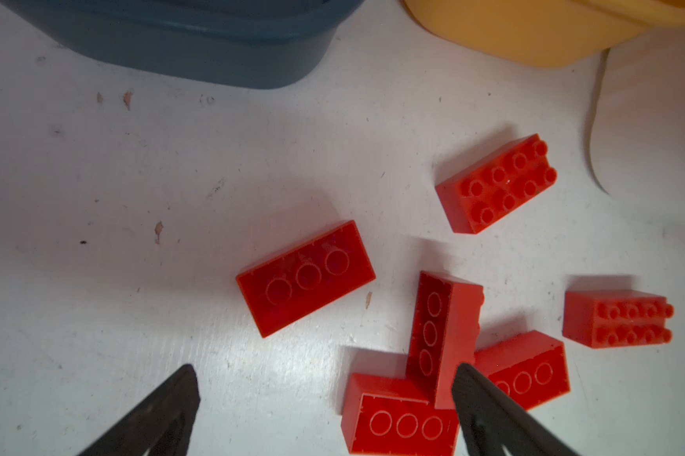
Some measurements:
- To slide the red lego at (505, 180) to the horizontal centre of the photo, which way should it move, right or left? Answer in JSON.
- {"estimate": "left"}
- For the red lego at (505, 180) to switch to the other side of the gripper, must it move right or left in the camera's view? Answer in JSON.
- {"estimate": "left"}
